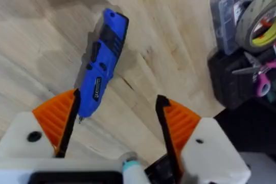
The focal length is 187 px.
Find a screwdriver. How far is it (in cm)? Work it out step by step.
Location: (102, 70)
Edges: (82, 118), (118, 12)
Size in pixels = sqrt((118 - 82)^2 + (118 - 12)^2) = 112 px
True size: about 19.9 cm
Distance from the camera = focal length * true size / size in pixels = 187 * 19.9 / 112 = 33.2 cm
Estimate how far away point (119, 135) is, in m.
0.487
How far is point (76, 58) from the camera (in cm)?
33.5
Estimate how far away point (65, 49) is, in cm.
31.9
